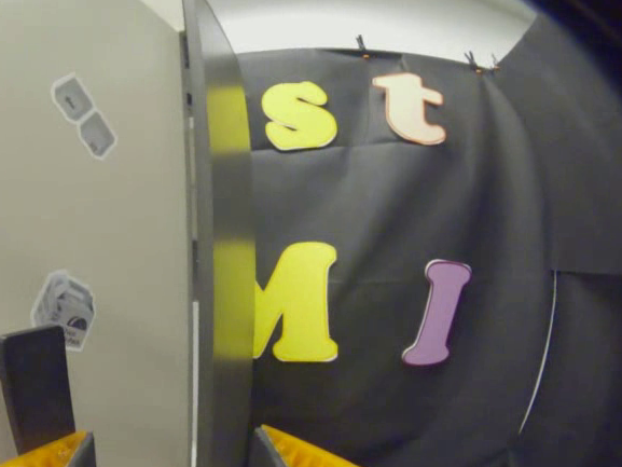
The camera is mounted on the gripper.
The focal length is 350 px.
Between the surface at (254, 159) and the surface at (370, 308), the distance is 47.7 cm.
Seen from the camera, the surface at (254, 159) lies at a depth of 83.5 cm.
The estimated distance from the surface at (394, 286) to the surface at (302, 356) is 28.1 cm.
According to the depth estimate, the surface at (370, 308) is 77.8 cm from the camera.
